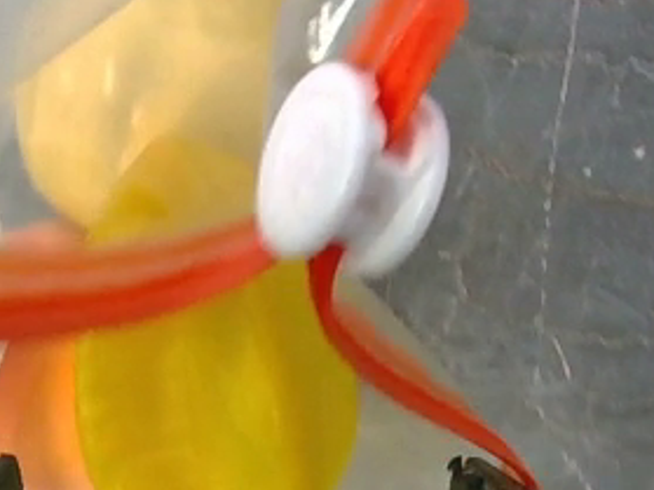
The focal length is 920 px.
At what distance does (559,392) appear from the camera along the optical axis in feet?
0.79

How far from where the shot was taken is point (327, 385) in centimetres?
19.8

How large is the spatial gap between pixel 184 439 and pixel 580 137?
0.419 feet

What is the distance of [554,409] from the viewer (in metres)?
0.24

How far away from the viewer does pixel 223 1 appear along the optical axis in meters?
0.23

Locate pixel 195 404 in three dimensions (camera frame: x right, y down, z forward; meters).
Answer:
(-0.027, 0.033, 0.184)

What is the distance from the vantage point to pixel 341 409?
204 mm

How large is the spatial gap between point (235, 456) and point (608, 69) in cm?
13.5

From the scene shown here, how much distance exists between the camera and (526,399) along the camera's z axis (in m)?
0.24

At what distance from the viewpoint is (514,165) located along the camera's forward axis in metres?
0.25

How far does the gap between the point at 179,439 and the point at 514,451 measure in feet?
0.33

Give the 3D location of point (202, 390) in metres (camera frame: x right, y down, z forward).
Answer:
(-0.025, 0.030, 0.184)

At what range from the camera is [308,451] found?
0.19 metres

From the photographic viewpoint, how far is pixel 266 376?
0.604ft

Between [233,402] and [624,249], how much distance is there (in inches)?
4.39

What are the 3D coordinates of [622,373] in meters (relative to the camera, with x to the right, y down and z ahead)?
(0.074, 0.033, 0.236)
